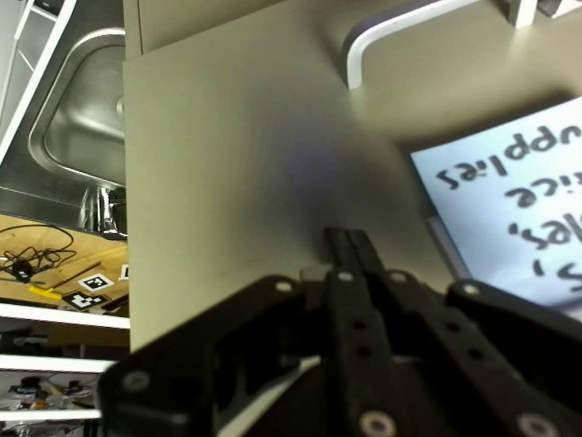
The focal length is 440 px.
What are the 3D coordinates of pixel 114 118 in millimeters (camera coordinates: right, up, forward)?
(-355, 201, 872)

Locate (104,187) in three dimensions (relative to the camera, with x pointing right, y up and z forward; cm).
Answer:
(-39.2, 6.6, 90.9)

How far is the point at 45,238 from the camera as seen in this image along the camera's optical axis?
3.125 ft

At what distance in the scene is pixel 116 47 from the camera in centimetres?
70.6

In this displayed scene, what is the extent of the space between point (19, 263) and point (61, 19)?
64.7 centimetres

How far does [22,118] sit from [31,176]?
0.605 ft

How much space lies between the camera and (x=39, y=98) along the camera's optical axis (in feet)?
2.25

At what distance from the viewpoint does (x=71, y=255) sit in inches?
40.39

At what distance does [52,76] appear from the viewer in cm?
66.7

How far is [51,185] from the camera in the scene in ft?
2.85

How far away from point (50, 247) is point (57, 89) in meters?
0.43

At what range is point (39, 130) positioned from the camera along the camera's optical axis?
2.482 feet

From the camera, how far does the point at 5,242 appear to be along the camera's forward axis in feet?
3.07

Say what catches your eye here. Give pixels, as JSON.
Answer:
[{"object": "steel sink", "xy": [89, 109]}, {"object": "label", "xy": [539, 199]}]

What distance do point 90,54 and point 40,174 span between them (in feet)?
0.93
